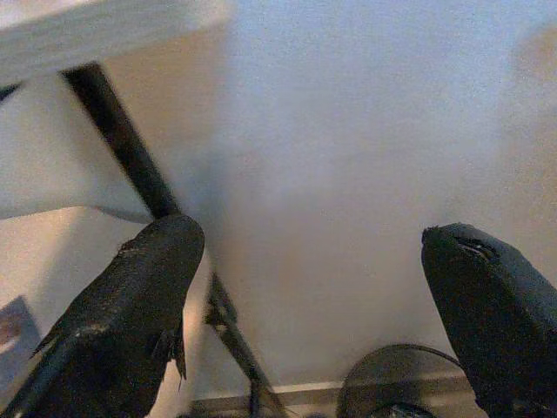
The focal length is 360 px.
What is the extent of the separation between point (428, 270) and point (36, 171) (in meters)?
0.403

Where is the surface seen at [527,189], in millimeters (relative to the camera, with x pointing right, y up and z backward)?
(279, 26, -404)

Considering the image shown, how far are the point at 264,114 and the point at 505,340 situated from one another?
0.958ft

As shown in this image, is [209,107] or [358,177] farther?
[358,177]

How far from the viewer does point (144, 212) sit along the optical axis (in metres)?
0.370

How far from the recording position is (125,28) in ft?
0.337

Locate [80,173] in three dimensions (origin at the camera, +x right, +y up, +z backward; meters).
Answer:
(-0.209, 0.040, -0.367)

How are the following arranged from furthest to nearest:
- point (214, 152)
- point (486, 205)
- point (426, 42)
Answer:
point (486, 205), point (214, 152), point (426, 42)

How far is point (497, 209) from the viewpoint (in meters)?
0.425

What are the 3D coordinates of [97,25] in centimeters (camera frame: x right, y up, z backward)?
(-5.4, 5.4, -10.3)

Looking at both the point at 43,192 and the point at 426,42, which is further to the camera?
the point at 43,192

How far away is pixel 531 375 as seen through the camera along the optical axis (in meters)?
0.063

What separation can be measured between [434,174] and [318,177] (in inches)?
4.98

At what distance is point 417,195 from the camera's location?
16.07 inches

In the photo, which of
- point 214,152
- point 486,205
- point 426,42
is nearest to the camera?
point 426,42

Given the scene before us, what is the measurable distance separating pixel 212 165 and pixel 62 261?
0.535ft

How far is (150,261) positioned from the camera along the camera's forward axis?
73mm

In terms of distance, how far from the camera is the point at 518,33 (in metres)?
0.285

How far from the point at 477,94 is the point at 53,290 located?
0.408 meters

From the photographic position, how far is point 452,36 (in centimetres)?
28.6

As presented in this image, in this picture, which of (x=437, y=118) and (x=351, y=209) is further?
(x=351, y=209)

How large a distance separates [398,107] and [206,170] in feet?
0.651

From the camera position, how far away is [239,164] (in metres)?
0.370
